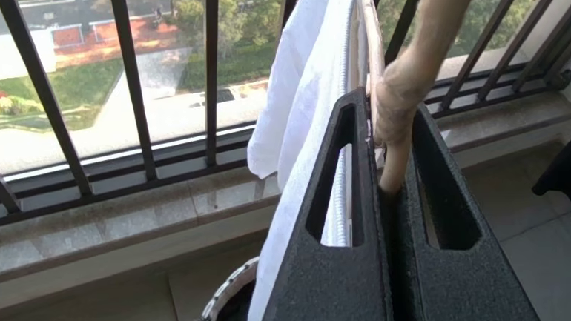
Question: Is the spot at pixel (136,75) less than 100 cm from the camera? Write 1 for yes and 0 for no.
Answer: 1

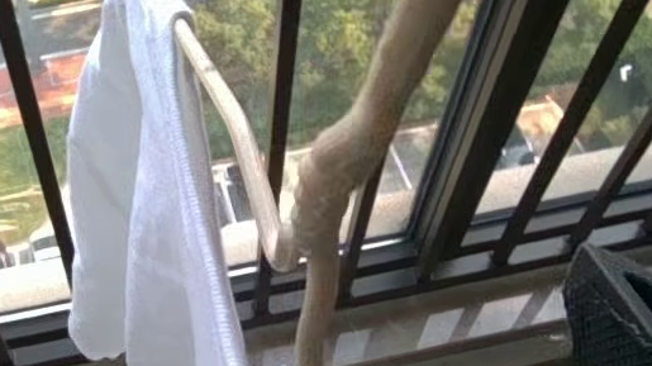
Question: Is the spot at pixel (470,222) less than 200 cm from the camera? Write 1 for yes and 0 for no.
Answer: 1

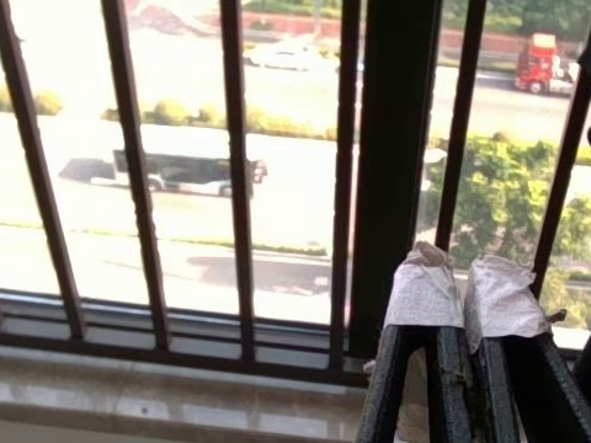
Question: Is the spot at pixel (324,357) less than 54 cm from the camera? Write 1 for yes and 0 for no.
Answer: 0

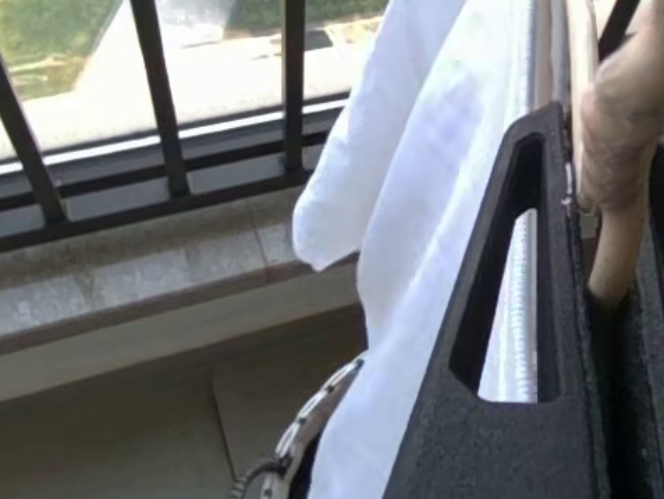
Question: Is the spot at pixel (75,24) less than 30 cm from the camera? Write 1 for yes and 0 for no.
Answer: 0

